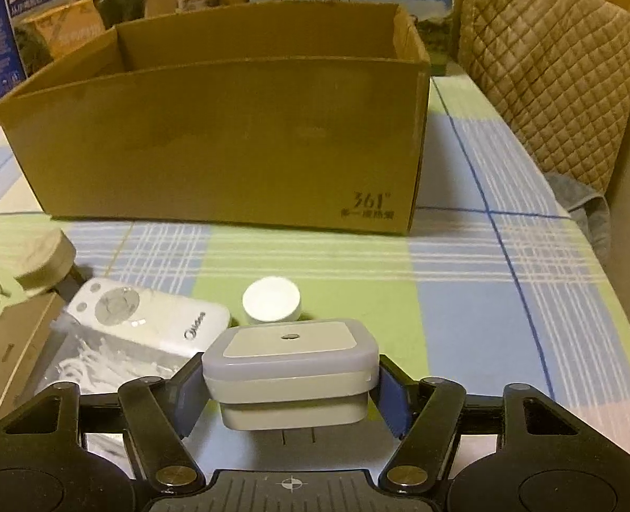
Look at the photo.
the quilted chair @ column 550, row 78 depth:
555 millimetres
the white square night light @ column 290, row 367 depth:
106 millimetres
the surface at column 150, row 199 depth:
283 millimetres
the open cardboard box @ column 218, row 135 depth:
235 millimetres
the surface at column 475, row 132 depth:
392 millimetres
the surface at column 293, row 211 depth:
275 millimetres
